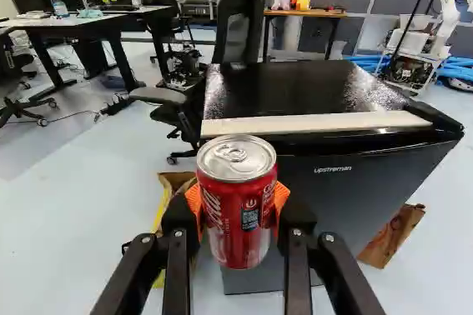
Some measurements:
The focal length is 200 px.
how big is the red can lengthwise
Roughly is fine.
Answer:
About 5 inches.
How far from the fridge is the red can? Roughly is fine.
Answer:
About 15 inches.
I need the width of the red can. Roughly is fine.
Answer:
About 2 inches.
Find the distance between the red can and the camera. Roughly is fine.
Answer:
About 6 inches.
